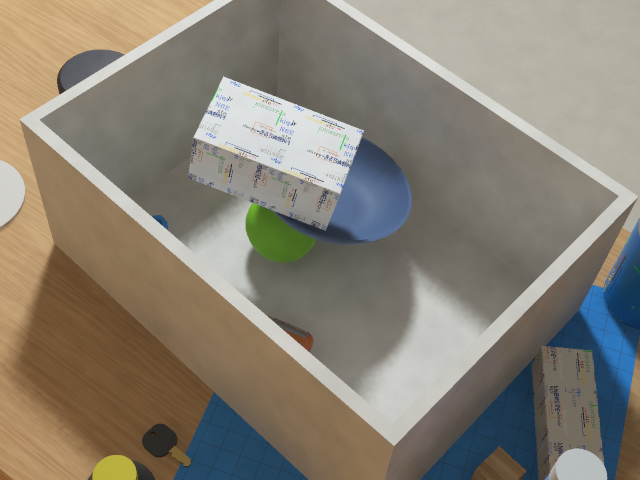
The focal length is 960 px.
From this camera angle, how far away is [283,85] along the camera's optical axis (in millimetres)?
1020

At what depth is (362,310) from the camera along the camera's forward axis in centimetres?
88.7

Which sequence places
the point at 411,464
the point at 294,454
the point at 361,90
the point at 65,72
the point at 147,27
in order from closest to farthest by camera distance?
the point at 411,464, the point at 294,454, the point at 361,90, the point at 65,72, the point at 147,27

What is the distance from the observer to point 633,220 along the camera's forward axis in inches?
78.11

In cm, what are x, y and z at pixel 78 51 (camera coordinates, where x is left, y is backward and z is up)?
(26.8, -106.8, 20.9)

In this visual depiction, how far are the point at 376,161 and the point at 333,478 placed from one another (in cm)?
30.6

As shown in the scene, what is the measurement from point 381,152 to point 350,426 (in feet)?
1.056

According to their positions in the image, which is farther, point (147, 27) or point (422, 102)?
point (147, 27)

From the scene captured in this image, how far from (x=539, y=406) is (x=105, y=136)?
1.462 ft

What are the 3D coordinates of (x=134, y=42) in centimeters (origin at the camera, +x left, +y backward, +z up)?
(20.8, -108.2, 22.2)

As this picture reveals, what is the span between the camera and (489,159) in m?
0.853

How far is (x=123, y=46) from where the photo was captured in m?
1.077

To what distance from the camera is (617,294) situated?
0.882 m

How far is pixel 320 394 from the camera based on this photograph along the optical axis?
26.25 inches

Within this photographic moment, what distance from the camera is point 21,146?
0.982 m

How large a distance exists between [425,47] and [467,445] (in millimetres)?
1571

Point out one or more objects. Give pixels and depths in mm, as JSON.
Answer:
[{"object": "box", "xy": [273, 153], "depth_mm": 764}]

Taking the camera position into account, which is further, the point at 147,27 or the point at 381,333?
the point at 147,27
